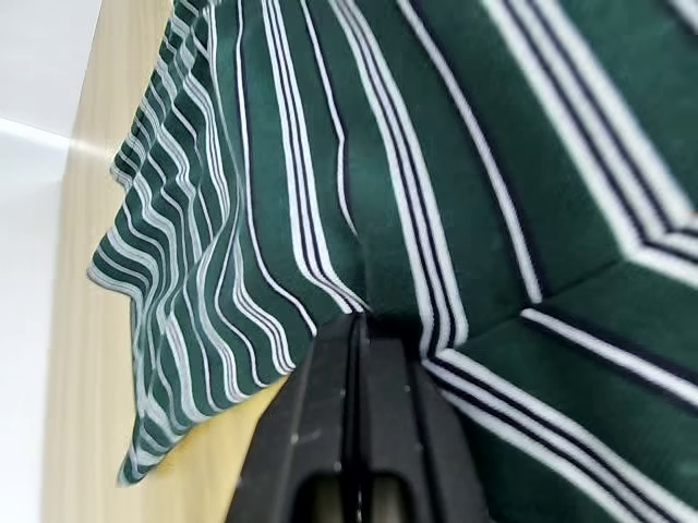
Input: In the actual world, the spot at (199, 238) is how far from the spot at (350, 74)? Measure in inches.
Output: 4.9 inches.
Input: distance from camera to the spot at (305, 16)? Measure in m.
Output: 0.118 metres.
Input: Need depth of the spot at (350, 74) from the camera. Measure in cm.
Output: 10.4 centimetres.
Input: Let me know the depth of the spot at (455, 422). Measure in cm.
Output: 6.0 centimetres.
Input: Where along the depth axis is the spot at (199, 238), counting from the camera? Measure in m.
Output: 0.184 metres.
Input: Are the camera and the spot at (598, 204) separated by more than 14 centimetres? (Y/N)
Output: N.
